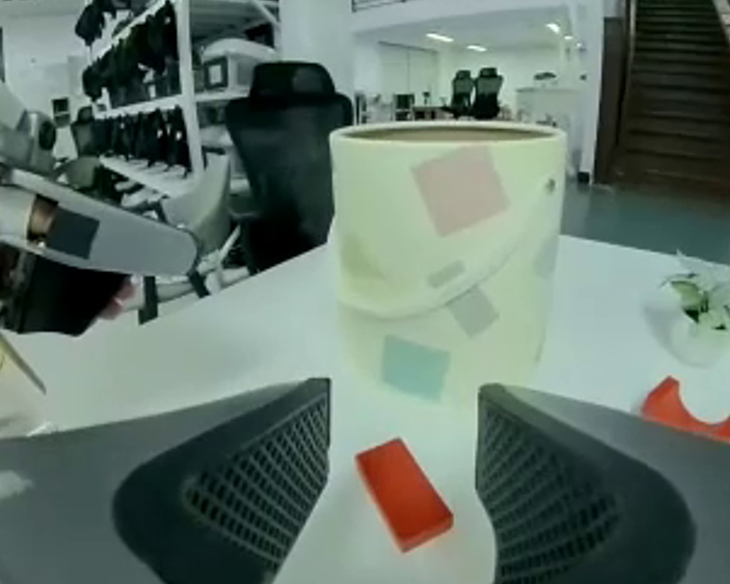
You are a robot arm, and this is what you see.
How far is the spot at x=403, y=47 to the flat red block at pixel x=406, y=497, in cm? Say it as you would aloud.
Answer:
Six hundred fifty-nine centimetres.
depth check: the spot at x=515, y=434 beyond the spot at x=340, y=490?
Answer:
No.
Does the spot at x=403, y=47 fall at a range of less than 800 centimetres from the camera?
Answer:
Yes.
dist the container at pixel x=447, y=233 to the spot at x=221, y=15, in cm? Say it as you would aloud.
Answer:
One hundred eighty-five centimetres.
